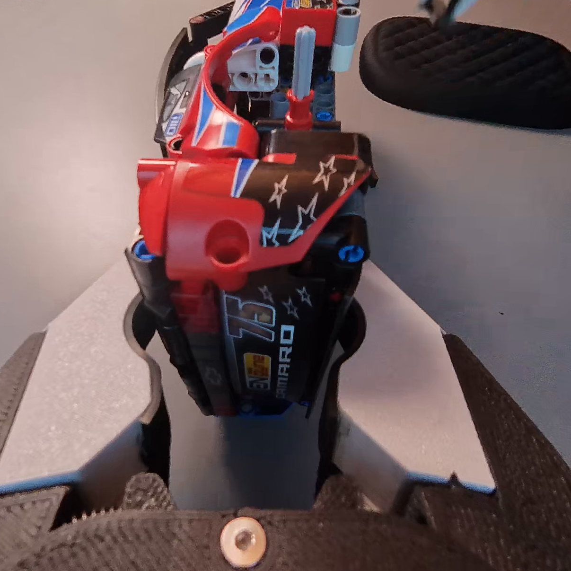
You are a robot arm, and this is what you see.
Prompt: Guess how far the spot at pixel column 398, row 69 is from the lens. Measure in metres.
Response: 0.315 metres

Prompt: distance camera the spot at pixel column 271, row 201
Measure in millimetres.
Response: 71 millimetres

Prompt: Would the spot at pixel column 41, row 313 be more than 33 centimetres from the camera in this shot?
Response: no

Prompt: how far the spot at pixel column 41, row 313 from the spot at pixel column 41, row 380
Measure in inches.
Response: 5.2 inches

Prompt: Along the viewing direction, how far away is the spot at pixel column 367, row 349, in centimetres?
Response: 8.9 centimetres

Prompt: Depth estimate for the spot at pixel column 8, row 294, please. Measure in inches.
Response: 7.3 inches

